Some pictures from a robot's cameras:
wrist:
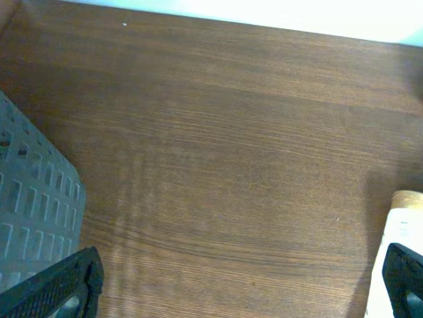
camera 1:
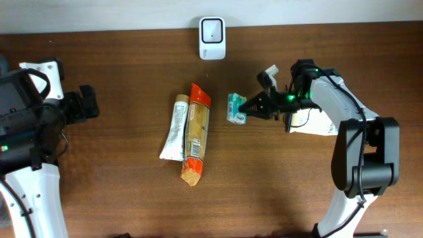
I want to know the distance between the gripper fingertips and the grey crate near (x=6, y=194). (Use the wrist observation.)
About 9.8 inches
